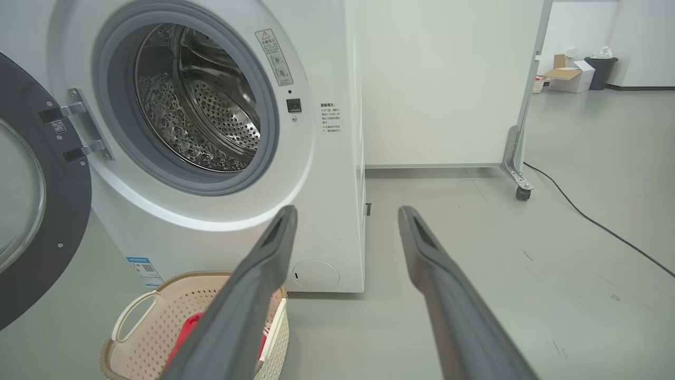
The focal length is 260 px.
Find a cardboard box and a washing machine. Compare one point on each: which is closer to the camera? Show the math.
Cardboard box: at (570, 78), depth ≈ 227.9 cm
Washing machine: at (181, 106), depth ≈ 72.3 cm
Depths: 72.3 < 227.9
Answer: washing machine
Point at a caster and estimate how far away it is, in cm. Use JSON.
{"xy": [521, 193], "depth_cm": 90.6}
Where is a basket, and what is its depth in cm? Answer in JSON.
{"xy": [134, 354], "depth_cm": 43.2}
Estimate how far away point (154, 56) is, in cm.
59.1
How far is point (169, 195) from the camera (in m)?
0.522
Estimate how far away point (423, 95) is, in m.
0.927
